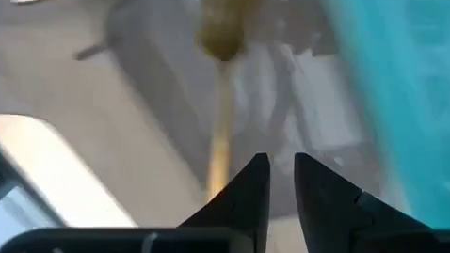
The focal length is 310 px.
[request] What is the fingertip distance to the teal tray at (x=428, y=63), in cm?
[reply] 9.0 cm.
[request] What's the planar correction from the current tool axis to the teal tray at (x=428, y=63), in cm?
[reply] Right by 7.1 cm / up by 2.6 cm.
